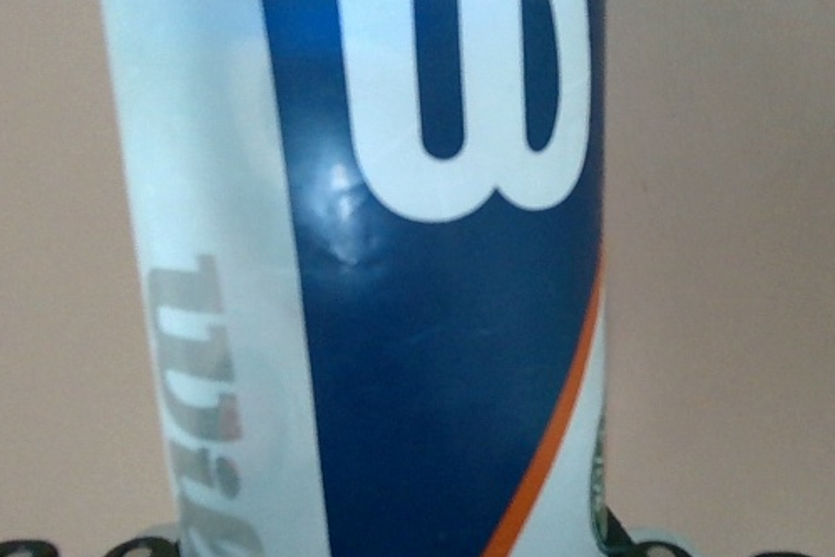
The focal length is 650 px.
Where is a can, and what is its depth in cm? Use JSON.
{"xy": [357, 37], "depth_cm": 8.0}
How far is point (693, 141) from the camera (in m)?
0.263
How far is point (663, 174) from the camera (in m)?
0.264
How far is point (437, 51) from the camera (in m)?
0.082
